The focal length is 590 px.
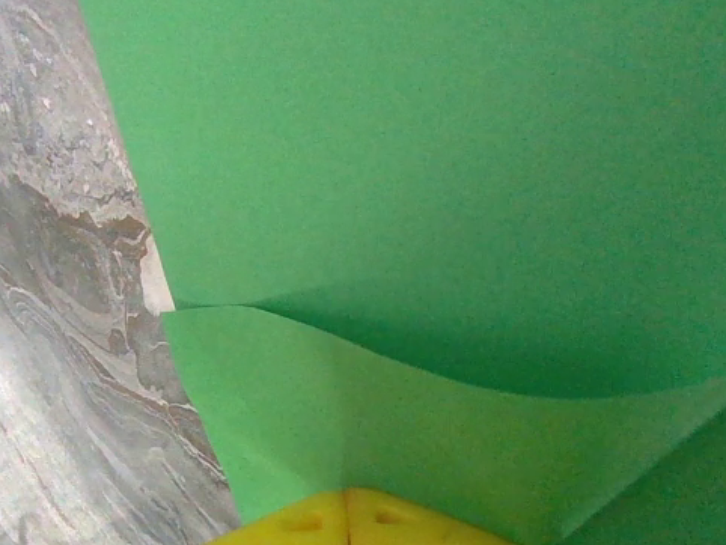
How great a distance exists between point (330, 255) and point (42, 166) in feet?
0.287

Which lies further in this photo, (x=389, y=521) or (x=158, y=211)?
(x=158, y=211)

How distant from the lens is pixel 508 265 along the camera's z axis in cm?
6.1

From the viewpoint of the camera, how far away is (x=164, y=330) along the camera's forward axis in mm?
115

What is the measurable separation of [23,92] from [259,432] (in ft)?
0.293

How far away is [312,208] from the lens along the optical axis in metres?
0.078

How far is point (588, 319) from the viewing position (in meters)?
0.057

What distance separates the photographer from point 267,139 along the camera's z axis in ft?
0.260

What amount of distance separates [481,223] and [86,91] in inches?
3.23

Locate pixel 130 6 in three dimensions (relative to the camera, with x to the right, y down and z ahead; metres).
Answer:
(-0.036, -0.041, 0.090)

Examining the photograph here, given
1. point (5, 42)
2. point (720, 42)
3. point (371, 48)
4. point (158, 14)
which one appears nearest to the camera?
point (720, 42)

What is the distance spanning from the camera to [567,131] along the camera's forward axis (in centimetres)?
5.3

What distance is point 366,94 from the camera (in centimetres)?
6.6

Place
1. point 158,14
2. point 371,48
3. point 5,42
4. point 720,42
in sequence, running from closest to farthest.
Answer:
point 720,42
point 371,48
point 158,14
point 5,42

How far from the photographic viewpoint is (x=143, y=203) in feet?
0.347

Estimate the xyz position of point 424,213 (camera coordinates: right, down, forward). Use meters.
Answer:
(0.007, -0.007, 0.066)

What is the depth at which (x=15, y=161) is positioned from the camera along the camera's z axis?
139 mm

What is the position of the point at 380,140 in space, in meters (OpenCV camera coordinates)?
(0.002, -0.015, 0.067)

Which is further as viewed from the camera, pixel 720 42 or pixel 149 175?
pixel 149 175

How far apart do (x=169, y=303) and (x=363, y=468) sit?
50 millimetres

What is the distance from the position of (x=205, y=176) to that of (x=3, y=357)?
0.161m

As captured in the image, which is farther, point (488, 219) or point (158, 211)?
point (158, 211)

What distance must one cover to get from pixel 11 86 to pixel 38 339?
0.253ft
